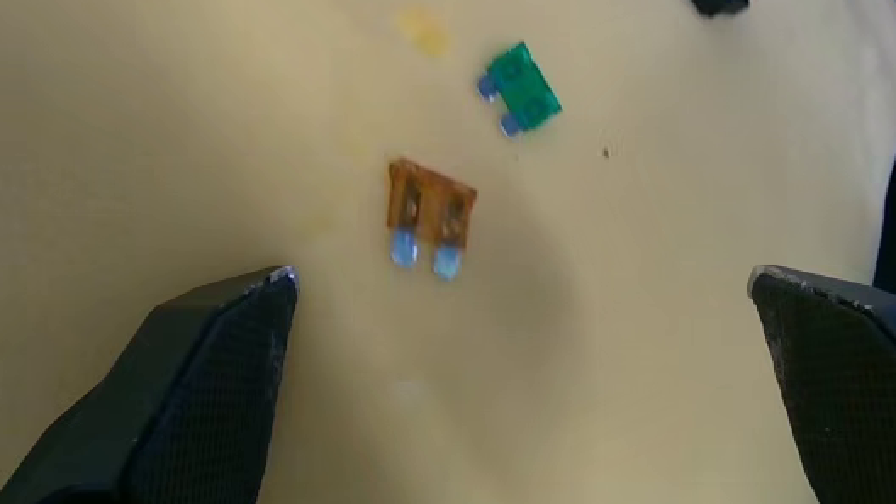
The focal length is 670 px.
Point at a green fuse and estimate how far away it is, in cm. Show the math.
Position in the image: (513, 77)
Opposite edges: (496, 57), (537, 126)
Size in pixels = √((537 - 496)² + (126 - 57)²) = 80 px
Real size ≈ 1.7 cm
Distance = focal length × real size / size in pixels = 670 × 1.7 / 80 = 14.2 cm
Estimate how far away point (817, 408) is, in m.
0.08
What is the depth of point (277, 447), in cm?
9.2
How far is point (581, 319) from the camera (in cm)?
14.1
